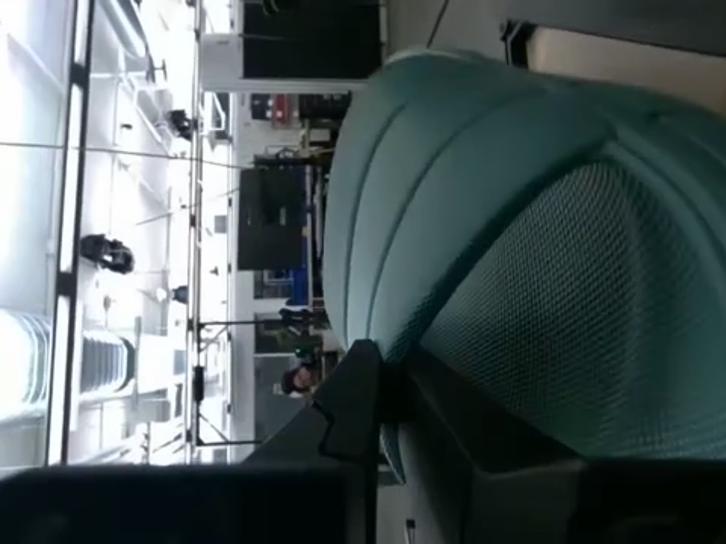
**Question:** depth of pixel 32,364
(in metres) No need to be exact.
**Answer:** 2.80 m.

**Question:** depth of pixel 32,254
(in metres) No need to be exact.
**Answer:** 3.41 m.

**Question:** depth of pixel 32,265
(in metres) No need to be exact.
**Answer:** 3.40 m.

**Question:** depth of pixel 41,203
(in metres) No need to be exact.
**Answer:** 3.51 m.

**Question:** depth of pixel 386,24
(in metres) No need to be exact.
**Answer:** 5.28 m.

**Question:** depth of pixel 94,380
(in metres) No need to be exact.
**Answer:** 3.79 m.

